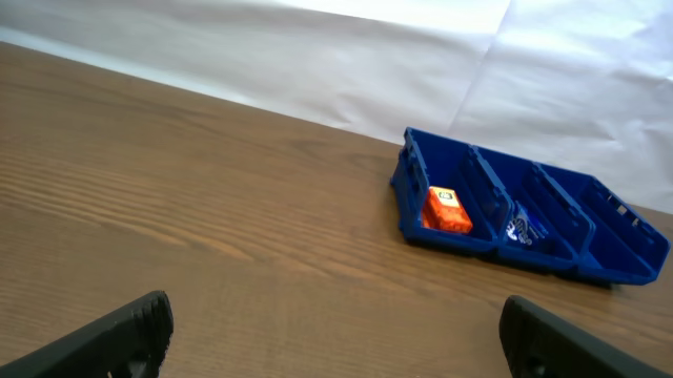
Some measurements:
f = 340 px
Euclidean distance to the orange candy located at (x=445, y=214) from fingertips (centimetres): 31.6
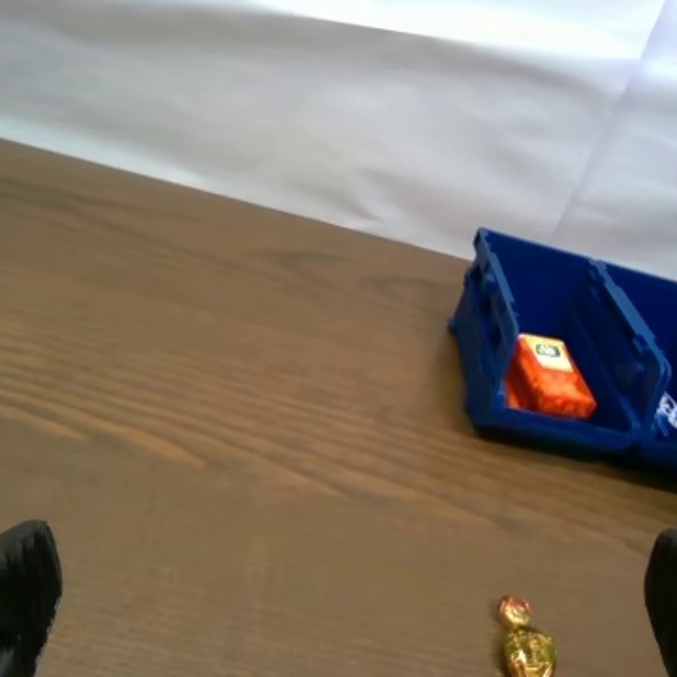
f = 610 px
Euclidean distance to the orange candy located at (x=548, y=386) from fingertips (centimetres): 31.7
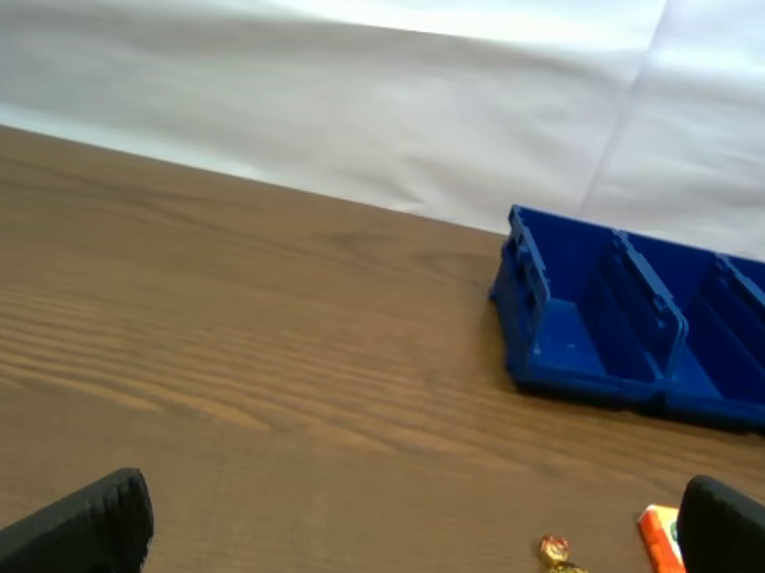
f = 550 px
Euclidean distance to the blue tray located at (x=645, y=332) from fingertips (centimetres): 34.9
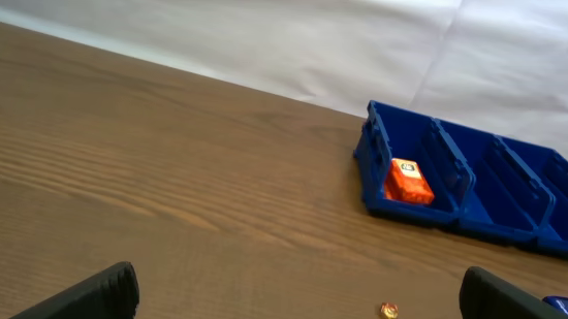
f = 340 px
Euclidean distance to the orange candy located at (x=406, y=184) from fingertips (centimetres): 31.9
